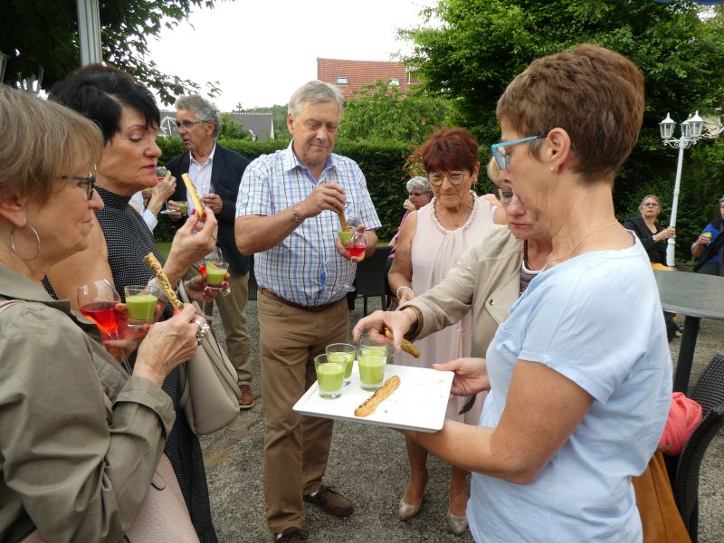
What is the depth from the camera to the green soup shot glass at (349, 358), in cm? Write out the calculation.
Opposite edges: (346, 342), (346, 384)
Actual size across the line of sight ≈ 17.0 cm
Size in the image = 384 - 342 = 42 px
Focal length ≈ 480 px
Distance from the camera = focal length · actual size / size in the image = 480 · 17.0 / 42 = 194.3 cm
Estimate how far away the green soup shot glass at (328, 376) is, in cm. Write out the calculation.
Opposite edges: (327, 354), (327, 398)
Actual size across the line of sight ≈ 15.7 cm
Size in the image = 398 - 354 = 44 px
Distance from the camera = focal length · actual size / size in the image = 480 · 15.7 / 44 = 171.3 cm
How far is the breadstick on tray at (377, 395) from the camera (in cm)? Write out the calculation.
Opposite edges: (357, 417), (399, 378)
Actual size across the line of sight ≈ 19.8 cm
Size in the image = √((399 - 357)² + (417 - 378)²) = 57 px
Distance from the camera = focal length · actual size / size in the image = 480 · 19.8 / 57 = 166.7 cm
